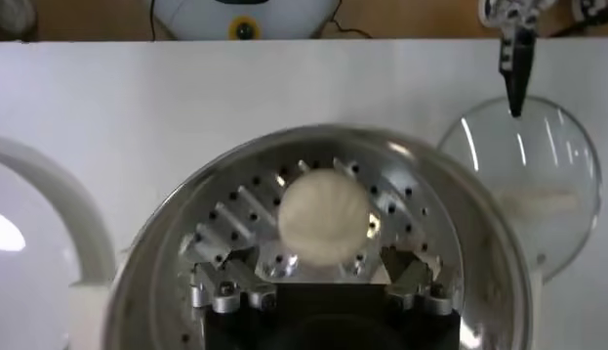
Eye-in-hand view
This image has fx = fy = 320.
What's the z-distance of the point at (x=586, y=185) from the camera?

About 0.479 m

What's the z-distance of the point at (x=274, y=22) from the camera?

About 0.880 m

What's the z-distance of the point at (x=260, y=199) from the camera?

About 0.268 m

